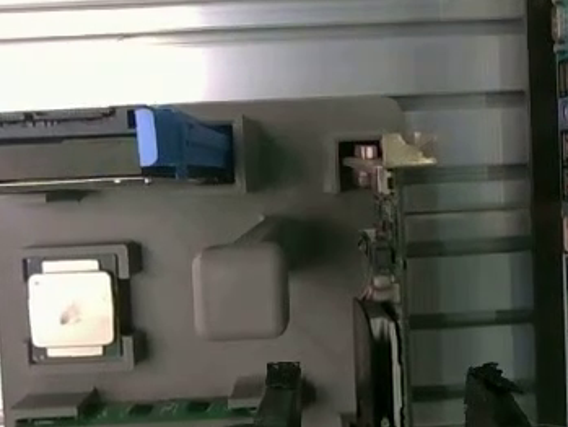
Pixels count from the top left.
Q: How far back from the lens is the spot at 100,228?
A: 34.9 centimeters
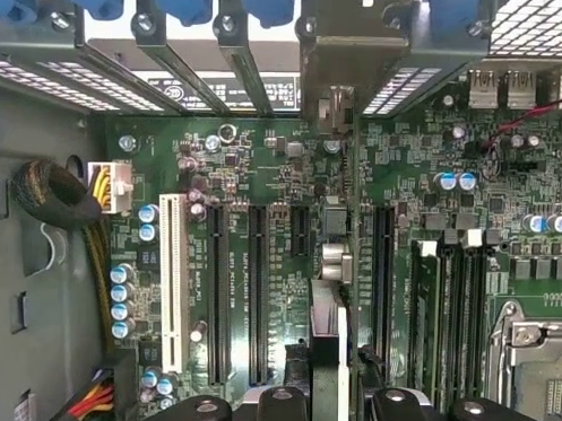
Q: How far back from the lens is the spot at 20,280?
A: 17.1 centimeters
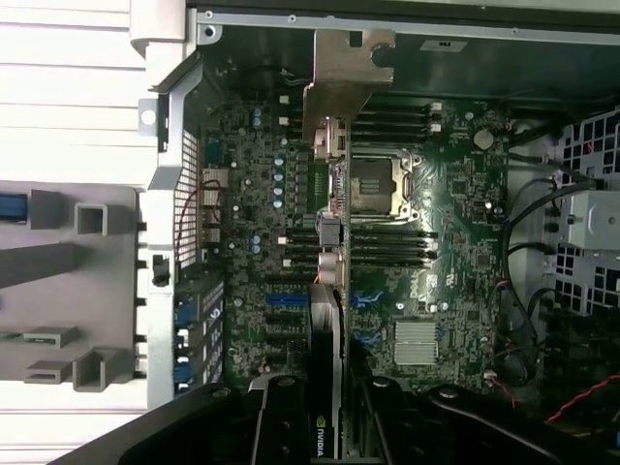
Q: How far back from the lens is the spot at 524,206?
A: 39.5 centimeters
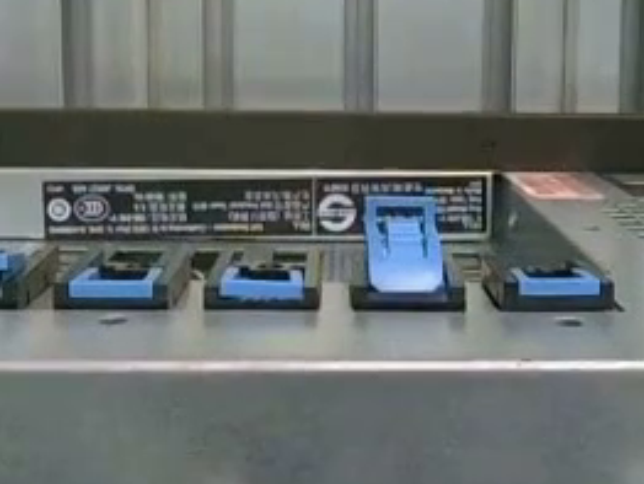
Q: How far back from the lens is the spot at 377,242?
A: 14.9 centimeters
